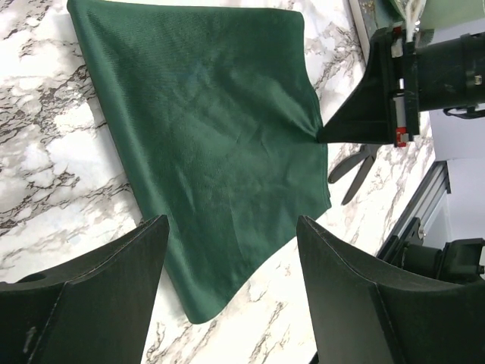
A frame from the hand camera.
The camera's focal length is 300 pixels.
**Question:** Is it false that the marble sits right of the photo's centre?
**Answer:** Yes.

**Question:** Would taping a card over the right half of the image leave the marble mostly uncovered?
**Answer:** Yes.

